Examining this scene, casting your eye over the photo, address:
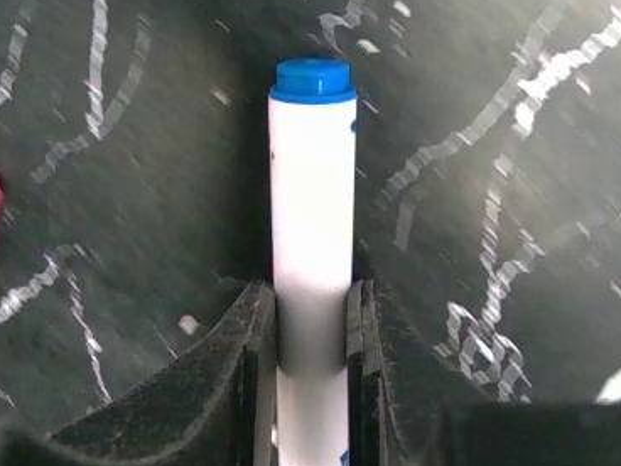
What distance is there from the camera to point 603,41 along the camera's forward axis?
0.429 ft

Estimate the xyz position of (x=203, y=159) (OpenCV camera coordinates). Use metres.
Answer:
(-0.021, -0.015, 0.147)

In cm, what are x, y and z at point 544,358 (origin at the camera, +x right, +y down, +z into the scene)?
(5.3, 2.8, 16.2)

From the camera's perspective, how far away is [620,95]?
0.135m

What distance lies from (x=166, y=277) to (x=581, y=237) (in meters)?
0.088

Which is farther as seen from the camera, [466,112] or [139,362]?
[139,362]

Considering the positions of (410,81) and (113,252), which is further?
(113,252)

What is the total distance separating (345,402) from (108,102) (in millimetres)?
77

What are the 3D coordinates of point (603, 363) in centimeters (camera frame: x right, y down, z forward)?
(6.6, 2.9, 16.1)

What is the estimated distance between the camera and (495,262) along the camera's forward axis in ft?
0.499

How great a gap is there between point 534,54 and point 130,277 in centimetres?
9.4

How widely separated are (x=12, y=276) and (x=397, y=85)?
92 millimetres

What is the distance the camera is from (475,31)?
0.132 m

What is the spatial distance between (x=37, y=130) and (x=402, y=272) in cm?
7.9

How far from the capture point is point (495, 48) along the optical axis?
13.3cm

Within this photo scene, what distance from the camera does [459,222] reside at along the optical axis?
149 millimetres

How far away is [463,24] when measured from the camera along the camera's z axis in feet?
0.431

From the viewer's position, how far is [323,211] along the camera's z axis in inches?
5.28

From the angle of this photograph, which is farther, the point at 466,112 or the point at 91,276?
the point at 91,276

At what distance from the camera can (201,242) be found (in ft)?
0.508
